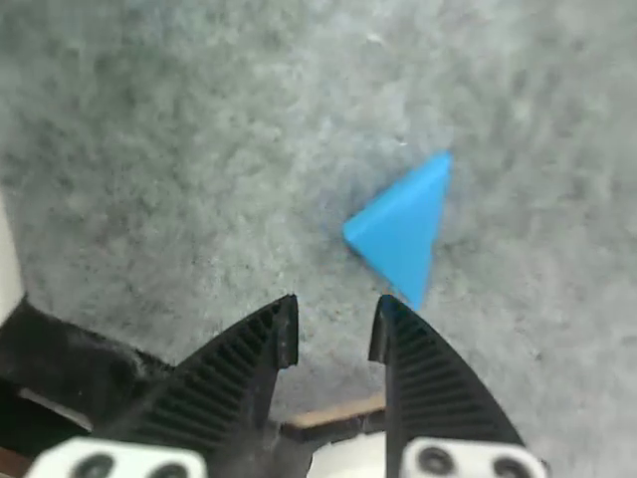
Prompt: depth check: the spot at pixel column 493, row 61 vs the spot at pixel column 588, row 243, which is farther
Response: the spot at pixel column 588, row 243

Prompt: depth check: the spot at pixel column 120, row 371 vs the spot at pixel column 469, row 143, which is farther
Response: the spot at pixel column 120, row 371

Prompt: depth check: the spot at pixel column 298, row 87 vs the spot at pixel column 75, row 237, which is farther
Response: the spot at pixel column 75, row 237

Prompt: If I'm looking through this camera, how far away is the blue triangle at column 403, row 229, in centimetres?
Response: roughly 13.0 cm

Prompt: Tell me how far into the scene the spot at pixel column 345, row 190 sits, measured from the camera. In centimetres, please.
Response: roughly 12.9 cm

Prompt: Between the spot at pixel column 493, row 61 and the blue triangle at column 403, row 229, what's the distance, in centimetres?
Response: roughly 4.9 cm

